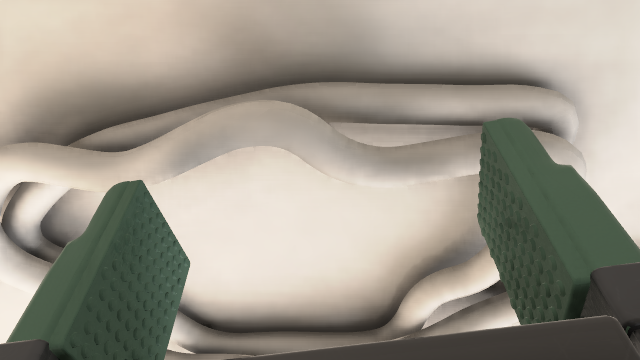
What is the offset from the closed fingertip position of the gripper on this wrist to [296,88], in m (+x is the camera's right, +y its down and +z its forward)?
(-0.007, -0.037, 0.017)

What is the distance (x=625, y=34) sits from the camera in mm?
144

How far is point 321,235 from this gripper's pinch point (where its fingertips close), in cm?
6.8

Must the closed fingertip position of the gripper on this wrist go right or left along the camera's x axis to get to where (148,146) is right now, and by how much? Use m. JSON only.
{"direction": "left", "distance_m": 0.055}

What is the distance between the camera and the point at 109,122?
168 mm

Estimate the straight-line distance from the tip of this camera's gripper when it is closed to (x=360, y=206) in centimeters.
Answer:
5.9

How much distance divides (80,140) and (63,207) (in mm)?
45

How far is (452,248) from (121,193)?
14.3cm

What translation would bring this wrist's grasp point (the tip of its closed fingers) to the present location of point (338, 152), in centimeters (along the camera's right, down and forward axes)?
(0.6, -1.5, 0.1)

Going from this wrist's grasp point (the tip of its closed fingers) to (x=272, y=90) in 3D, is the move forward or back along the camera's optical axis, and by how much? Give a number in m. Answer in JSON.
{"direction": "forward", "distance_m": 0.019}

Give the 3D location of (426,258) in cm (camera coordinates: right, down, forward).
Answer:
(5.0, 3.7, 20.3)

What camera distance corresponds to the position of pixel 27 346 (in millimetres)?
83

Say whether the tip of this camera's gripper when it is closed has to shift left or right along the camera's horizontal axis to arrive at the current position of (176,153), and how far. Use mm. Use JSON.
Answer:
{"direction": "left", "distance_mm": 44}

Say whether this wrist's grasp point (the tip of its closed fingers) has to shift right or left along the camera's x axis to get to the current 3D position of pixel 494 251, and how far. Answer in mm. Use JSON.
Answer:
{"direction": "right", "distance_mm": 50}

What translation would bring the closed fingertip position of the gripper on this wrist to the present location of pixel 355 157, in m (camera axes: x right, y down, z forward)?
(0.012, -0.013, 0.004)

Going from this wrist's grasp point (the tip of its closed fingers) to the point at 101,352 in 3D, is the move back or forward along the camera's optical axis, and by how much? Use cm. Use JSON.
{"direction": "back", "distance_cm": 3.5}

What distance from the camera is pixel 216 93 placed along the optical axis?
16.0 centimetres

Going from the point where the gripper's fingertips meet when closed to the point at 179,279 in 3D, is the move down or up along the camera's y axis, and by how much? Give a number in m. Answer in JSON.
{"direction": "down", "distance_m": 0.025}

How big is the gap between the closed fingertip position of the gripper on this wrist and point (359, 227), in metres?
0.067
